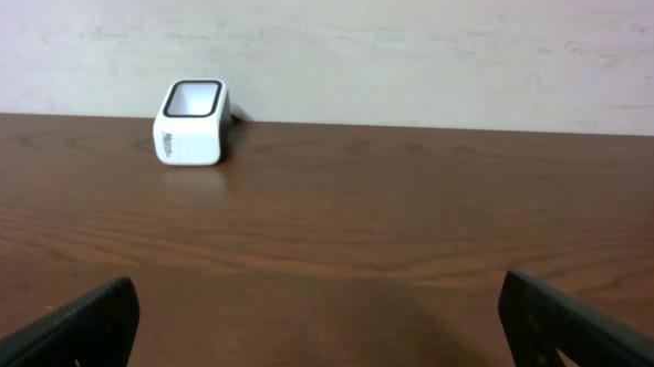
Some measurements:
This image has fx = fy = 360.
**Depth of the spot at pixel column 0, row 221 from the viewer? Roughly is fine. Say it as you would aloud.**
Three hundred seventy-two millimetres.

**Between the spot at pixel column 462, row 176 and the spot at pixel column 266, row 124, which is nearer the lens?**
The spot at pixel column 462, row 176.

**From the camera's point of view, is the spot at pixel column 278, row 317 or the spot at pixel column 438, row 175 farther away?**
The spot at pixel column 438, row 175.

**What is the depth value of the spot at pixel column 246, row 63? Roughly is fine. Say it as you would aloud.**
Five hundred fifty-five millimetres.

